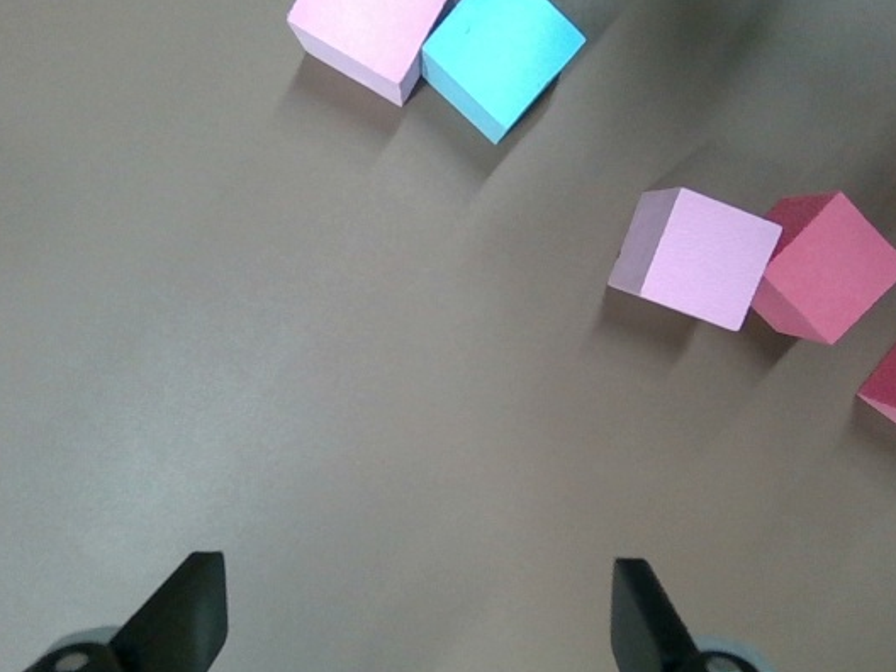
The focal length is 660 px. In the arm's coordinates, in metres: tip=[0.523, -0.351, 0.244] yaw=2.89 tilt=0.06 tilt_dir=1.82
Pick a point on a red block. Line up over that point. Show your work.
Red block: pixel (832, 267)
Spot straight below the gripper: (434, 388)
Gap right in the picture ≈ 0.215 m
Gap up in the picture ≈ 0.073 m
Picture right, in the arm's axes = (cos(yaw), sin(yaw)) = (cos(2.89), sin(2.89)) = (-0.969, 0.249)
Picture up, in the arm's axes = (-sin(yaw), cos(yaw)) = (-0.249, -0.969)
Move = gap right × picture right + gap up × picture up = 0.215 × (-0.969, 0.249) + 0.073 × (-0.249, -0.969) = (-0.227, -0.017) m
New position = tip + move = (0.523, -0.351) + (-0.227, -0.017) = (0.296, -0.368) m
Length of the move = √((-0.227)² + (-0.017)²) = 0.228 m
Lined up before the move (within 0.02 m)? 0.228 ≥ 0.02, so no
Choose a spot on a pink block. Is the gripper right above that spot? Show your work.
Pink block: pixel (372, 0)
Spot straight below the gripper: (434, 388)
Gap right in the picture ≈ -0.025 m
Gap up in the picture ≈ 0.206 m
Picture right, in the arm's axes = (cos(yaw), sin(yaw)) = (cos(2.89), sin(2.89)) = (-0.969, 0.249)
Picture up, in the arm's axes = (-sin(yaw), cos(yaw)) = (-0.249, -0.969)
Move = gap right × picture right + gap up × picture up = -0.025 × (-0.969, 0.249) + 0.206 × (-0.249, -0.969) = (-0.027, -0.206) m
New position = tip + move = (0.523, -0.351) + (-0.027, -0.206) = (0.496, -0.557) m
Length of the move = √((-0.027)² + (-0.206)²) = 0.208 m
Lined up (within 0.02 m)? 0.208 ≥ 0.02, so no
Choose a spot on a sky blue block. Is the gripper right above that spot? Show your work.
Sky blue block: pixel (503, 43)
Spot straight below the gripper: (434, 388)
Gap right in the picture ≈ 0.039 m
Gap up in the picture ≈ 0.187 m
Picture right, in the arm's axes = (cos(yaw), sin(yaw)) = (cos(2.89), sin(2.89)) = (-0.969, 0.249)
Picture up, in the arm's axes = (-sin(yaw), cos(yaw)) = (-0.249, -0.969)
Move = gap right × picture right + gap up × picture up = 0.039 × (-0.969, 0.249) + 0.187 × (-0.249, -0.969) = (-0.084, -0.171) m
New position = tip + move = (0.523, -0.351) + (-0.084, -0.171) = (0.439, -0.522) m
Length of the move = √((-0.084)² + (-0.171)²) = 0.191 m
Lined up (within 0.02 m)? 0.191 ≥ 0.02, so no
